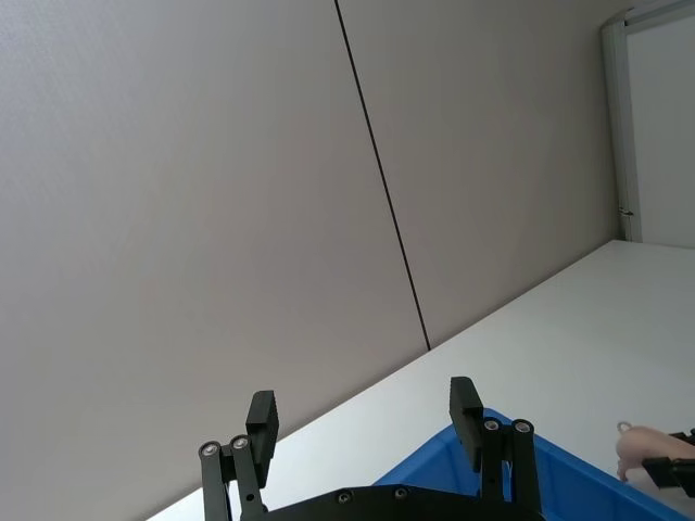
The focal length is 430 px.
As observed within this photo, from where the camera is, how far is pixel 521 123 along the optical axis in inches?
24.33

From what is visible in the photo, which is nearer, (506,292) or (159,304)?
(159,304)

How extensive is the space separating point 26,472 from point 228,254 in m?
0.28

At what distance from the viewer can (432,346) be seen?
0.61m

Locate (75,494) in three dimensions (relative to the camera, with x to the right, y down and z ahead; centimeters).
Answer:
(-27.6, 24.2, 42.7)

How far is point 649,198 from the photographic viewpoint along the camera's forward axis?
2.212ft

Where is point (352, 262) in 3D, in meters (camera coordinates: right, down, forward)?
(0.004, 0.010, 0.533)

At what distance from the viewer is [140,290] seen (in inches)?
16.82

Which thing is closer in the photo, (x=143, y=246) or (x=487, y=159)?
(x=143, y=246)

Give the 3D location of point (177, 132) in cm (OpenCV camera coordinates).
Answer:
(-17.0, -12.0, 42.3)

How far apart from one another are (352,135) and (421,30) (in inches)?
6.33

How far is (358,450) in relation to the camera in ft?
1.49

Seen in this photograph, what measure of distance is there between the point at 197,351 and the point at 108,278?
11.8cm

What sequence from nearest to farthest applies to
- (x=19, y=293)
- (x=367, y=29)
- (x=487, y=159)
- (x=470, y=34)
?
(x=19, y=293), (x=367, y=29), (x=470, y=34), (x=487, y=159)

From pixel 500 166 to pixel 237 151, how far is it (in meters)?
0.37

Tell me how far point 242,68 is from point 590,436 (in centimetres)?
49.5

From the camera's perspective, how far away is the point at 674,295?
55.7 cm

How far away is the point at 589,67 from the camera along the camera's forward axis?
25.97 inches

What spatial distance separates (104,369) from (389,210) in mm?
362

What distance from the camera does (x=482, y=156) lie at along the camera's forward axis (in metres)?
0.60

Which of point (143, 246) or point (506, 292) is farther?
point (506, 292)

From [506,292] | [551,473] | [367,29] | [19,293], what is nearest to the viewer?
[551,473]

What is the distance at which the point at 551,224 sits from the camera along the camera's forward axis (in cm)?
68.1
